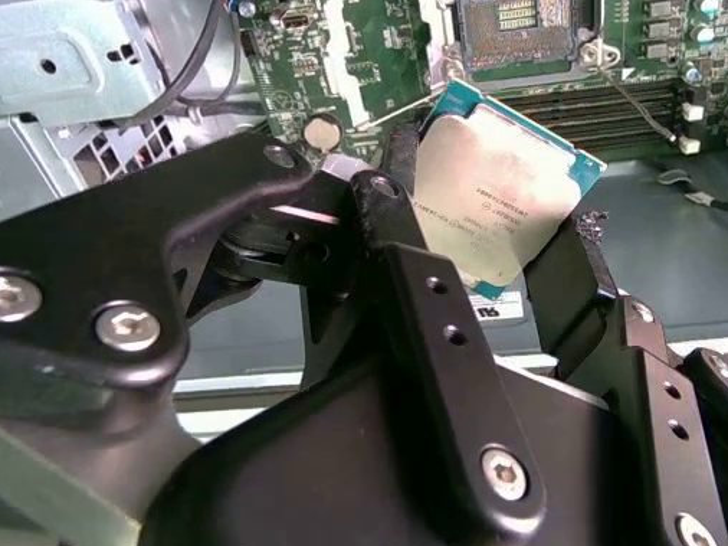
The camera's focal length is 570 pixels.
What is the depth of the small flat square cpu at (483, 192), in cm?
14.8
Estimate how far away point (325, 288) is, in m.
0.113
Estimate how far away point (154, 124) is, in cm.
31.9
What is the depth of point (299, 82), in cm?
30.9
